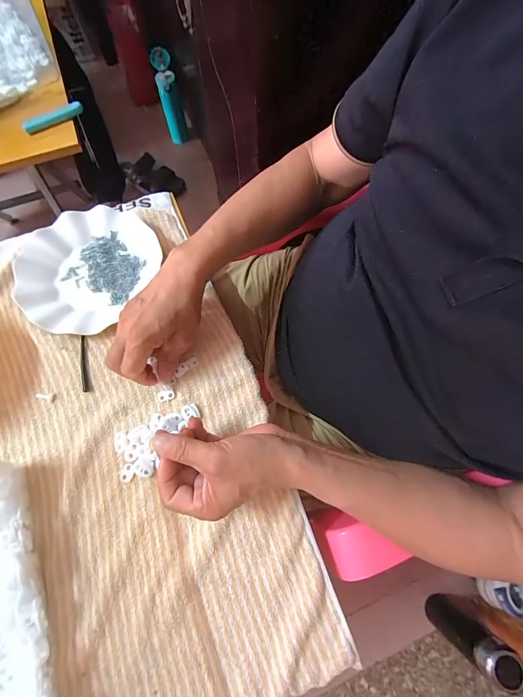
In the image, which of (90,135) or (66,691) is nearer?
(66,691)

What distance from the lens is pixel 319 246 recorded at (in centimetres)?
36.4

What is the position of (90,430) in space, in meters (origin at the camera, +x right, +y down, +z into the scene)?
(-0.193, 0.092, 0.358)

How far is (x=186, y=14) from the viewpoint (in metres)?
0.56

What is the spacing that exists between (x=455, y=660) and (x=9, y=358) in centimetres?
101.6

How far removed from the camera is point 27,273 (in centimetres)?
40.8

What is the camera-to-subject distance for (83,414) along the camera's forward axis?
0.37 meters

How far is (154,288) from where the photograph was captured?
33.1cm

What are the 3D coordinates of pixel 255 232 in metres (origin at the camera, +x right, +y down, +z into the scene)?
(-0.007, -0.138, 0.378)

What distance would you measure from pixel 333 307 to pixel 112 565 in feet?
1.15

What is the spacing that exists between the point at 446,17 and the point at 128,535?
0.49 m

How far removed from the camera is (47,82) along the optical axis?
1.816 feet

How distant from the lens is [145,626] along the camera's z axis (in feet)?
0.99

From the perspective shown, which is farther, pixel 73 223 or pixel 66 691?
pixel 73 223

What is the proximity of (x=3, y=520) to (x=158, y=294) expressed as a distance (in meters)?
0.26

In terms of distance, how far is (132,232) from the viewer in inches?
17.12

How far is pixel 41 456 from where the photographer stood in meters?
0.35

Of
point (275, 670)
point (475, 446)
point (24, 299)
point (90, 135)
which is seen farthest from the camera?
point (90, 135)

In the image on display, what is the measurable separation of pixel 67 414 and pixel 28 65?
0.64 m

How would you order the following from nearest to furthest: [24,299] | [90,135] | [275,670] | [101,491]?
1. [275,670]
2. [101,491]
3. [24,299]
4. [90,135]

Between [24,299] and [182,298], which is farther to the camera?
[24,299]

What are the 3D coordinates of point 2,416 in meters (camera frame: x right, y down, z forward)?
(-0.301, 0.078, 0.368)

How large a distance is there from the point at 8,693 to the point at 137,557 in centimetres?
13.7
